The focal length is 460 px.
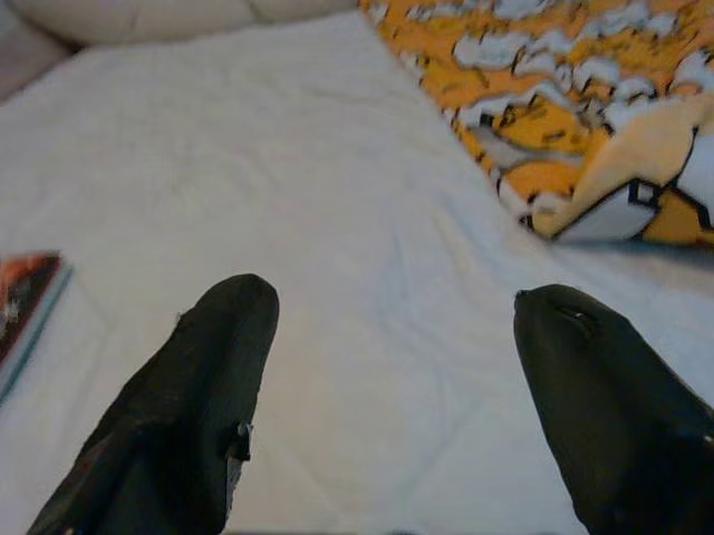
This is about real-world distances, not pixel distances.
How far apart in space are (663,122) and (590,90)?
0.24m

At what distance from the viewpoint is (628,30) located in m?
0.74

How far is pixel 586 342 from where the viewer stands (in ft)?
0.24

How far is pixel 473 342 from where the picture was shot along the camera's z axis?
32.2 cm

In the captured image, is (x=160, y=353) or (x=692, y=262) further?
(x=692, y=262)

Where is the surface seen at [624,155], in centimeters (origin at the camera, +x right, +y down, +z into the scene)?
(19.5, -8.4, 33.0)

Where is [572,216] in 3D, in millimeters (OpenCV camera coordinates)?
(167, -42, 351)

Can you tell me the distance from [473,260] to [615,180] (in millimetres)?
120

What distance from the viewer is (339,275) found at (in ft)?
1.27

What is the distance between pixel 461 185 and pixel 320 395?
0.878 ft

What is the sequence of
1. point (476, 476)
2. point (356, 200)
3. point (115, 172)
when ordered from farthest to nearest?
point (115, 172) > point (356, 200) > point (476, 476)

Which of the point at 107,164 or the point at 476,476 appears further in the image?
the point at 107,164

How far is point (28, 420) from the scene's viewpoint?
1.025 feet

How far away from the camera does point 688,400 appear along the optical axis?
0.06 meters

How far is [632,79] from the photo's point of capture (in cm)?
57.6

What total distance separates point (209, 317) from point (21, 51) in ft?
3.75

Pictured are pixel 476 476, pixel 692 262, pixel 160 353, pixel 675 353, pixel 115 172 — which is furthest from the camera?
pixel 115 172

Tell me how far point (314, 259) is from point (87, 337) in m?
0.19

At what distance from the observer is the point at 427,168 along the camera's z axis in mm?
497

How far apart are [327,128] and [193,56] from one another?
0.49 meters

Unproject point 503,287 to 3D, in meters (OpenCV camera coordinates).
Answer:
(0.113, 0.013, 0.354)

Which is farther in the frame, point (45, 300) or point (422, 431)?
point (45, 300)

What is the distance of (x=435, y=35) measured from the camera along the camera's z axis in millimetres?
829
